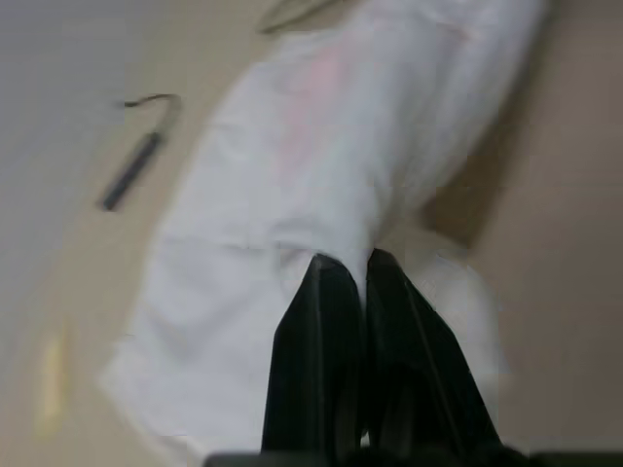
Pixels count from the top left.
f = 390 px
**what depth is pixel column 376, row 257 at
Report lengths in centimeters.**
8.0 cm

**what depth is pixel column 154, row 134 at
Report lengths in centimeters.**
51.9 cm

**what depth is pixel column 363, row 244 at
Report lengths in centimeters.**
8.2 cm

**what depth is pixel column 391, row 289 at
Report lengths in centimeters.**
7.3 cm

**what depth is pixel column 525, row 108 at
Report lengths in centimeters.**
20.3 cm

